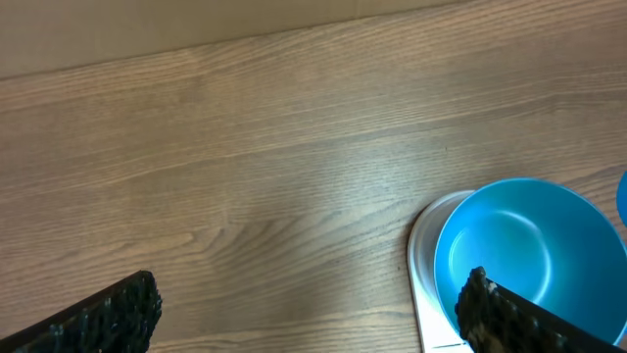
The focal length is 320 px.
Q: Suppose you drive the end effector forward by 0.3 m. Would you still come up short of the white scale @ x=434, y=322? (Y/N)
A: N
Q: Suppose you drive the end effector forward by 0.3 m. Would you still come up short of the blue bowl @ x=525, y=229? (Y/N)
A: N
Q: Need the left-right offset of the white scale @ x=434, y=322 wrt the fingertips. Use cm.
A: Should be 13.2 cm to the right.
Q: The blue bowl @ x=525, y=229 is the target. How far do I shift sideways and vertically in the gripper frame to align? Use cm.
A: Go 22.5 cm to the right and 12.7 cm down.
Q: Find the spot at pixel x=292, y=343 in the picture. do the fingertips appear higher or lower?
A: In the picture, the fingertips appear higher than the spot at pixel x=292, y=343.
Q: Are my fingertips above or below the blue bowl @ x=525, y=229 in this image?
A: The fingertips appear below the blue bowl @ x=525, y=229 in the image.
